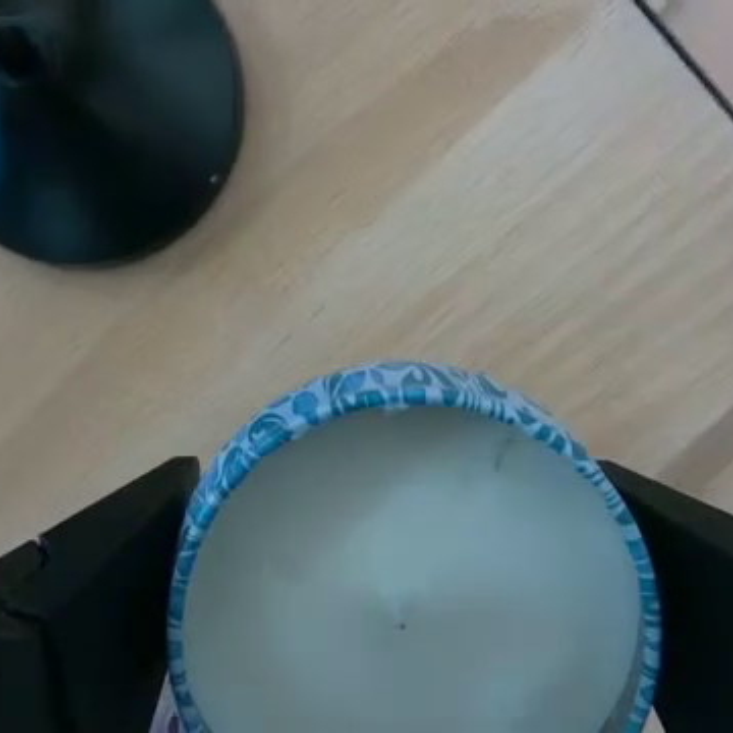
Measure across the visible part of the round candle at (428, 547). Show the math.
Physical size ≈ 5.3 cm
Endpoints: (178, 547), (646, 547)
Size in pixels = 646 − 178 = 468 px
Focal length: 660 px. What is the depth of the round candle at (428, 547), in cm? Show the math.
Depth = focal length × physical size ÷ size in pixels = 660 × 5.3 ÷ 468 = 7.5 cm
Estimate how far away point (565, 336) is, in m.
0.164
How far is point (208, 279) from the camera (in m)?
0.162
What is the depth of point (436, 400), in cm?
7.1
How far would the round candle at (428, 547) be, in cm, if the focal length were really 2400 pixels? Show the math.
Depth = focal length × physical size ÷ size in pixels = 2400 × 5.3 ÷ 468 = 27.2 cm
